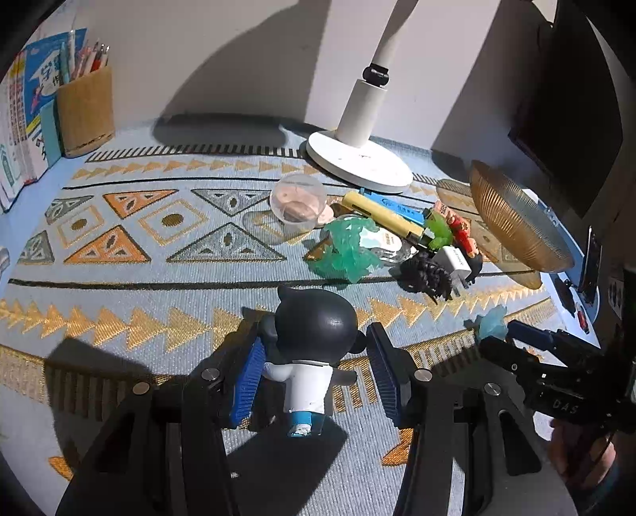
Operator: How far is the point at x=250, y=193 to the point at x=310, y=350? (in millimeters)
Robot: Roughly 167 millimeters.
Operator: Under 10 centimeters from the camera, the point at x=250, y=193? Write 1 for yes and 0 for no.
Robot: 0
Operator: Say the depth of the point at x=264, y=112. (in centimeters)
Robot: Roughly 32.7 centimeters.
